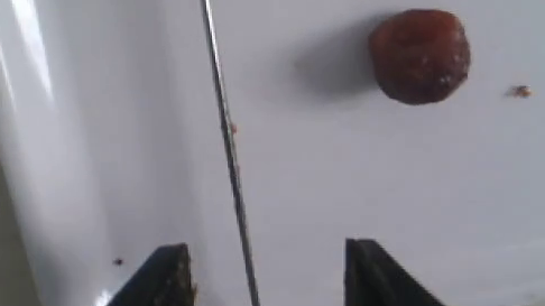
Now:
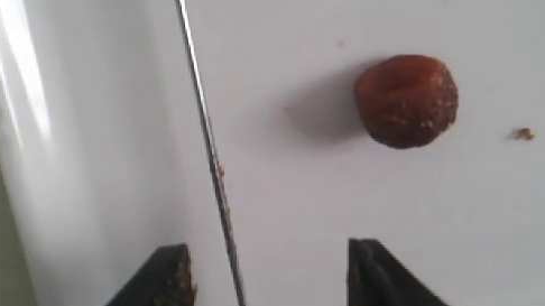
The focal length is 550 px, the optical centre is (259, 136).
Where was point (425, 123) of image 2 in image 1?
[444, 79]
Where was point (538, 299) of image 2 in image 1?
[527, 250]
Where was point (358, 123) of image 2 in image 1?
[370, 78]
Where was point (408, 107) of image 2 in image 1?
[430, 58]
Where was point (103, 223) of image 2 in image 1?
[105, 183]
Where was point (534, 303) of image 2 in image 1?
[523, 253]
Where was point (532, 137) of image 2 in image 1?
[528, 94]
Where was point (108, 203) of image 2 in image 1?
[111, 162]
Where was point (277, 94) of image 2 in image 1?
[291, 48]
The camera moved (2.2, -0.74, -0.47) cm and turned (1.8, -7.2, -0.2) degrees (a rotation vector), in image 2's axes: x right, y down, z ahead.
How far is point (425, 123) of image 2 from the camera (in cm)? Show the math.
In image 1: (444, 79)
Lens distortion: small
Corrected for the turn = (444, 79) rotated by (-1.8, 7.2, 0.2) degrees = (524, 95)
Shift in x = 524 − 425 = 99 px
Pixels from centre = 524 − 259 = 265 px
Depth = (focal length × move right − pixels from centre × move ahead) / shift = (550 × 2.2 − 265 × (-0.47)) / 99 = (1210 − (-124.55)) / 99 = 1334.55 / 99 = 13.5 cm
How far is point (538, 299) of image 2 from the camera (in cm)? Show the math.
In image 1: (527, 250)
Lens distortion: small
Corrected for the turn = (527, 250) rotated by (-1.8, 7.2, 0.2) degrees = (621, 279)
Shift in x = 621 − 538 = 83 px
Pixels from centre = 621 − 259 = 362 px
Depth = (focal length × move right − pixels from centre × move ahead) / shift = (550 × 2.2 − 362 × (-0.47)) / 83 = (1210 − (-170.14)) / 83 = 1380.14 / 83 = 16.6 cm
